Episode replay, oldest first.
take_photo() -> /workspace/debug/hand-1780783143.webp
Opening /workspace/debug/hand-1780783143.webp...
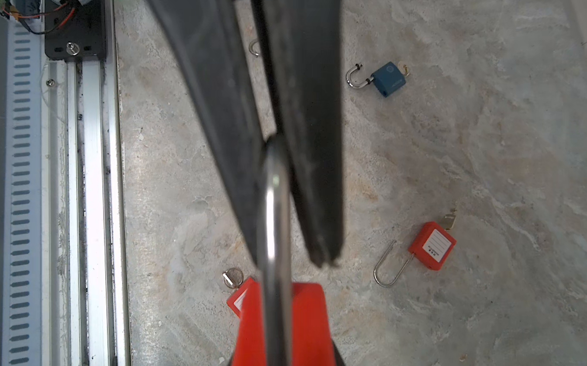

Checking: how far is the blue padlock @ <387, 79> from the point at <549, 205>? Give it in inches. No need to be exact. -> approx. 12in
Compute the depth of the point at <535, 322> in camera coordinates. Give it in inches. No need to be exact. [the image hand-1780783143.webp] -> approx. 16in
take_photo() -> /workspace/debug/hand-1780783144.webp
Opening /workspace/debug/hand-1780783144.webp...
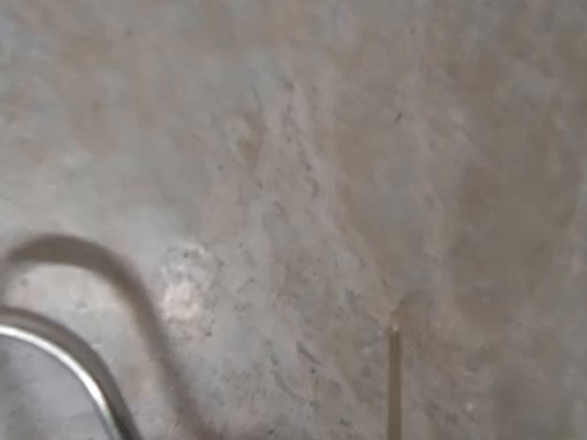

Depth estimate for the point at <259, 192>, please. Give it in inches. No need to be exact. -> approx. 3in
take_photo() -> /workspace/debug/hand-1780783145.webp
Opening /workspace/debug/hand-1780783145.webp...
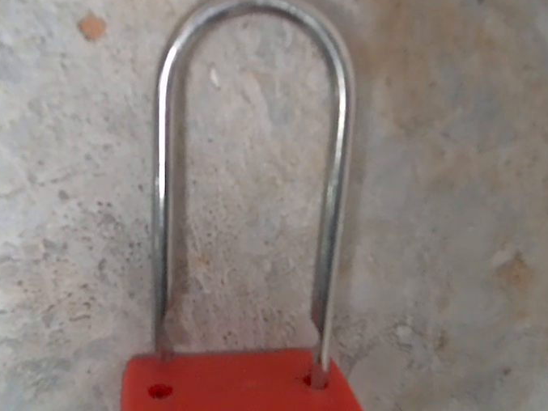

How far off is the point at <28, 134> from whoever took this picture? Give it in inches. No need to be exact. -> approx. 3in
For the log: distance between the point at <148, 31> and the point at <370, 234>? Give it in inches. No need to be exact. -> approx. 2in
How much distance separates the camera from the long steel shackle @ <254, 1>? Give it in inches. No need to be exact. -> approx. 3in
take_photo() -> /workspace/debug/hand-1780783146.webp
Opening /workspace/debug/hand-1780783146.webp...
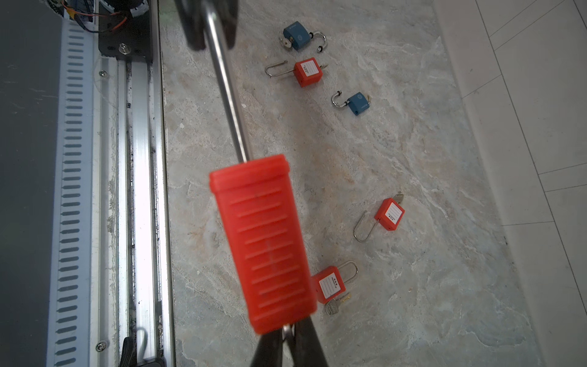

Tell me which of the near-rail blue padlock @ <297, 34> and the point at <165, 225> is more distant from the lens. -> the near-rail blue padlock @ <297, 34>
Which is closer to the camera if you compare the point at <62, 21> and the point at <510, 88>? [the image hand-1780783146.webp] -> the point at <62, 21>
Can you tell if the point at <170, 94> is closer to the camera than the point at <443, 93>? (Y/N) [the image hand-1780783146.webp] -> Y
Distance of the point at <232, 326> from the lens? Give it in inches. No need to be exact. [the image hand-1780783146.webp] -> approx. 12in
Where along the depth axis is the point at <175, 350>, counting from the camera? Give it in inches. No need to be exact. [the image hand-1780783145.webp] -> approx. 4in
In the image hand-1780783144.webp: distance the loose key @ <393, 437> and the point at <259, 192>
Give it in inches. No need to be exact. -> approx. 2in
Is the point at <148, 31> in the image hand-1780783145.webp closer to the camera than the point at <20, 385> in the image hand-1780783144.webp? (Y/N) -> Y
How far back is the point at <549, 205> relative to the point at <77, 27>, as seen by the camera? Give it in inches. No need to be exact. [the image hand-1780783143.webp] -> approx. 3in
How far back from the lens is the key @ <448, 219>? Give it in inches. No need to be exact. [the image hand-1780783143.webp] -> approx. 16in
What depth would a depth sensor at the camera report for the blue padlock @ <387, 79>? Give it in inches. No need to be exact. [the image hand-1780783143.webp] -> approx. 17in
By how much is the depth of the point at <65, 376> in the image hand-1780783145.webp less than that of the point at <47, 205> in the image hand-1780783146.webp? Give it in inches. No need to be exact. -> 7in
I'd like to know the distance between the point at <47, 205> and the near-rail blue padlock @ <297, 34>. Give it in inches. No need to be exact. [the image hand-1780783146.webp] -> approx. 19in
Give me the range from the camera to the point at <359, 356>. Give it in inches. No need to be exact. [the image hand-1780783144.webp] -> approx. 4in
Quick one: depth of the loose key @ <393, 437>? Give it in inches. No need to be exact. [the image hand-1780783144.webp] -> approx. 4in
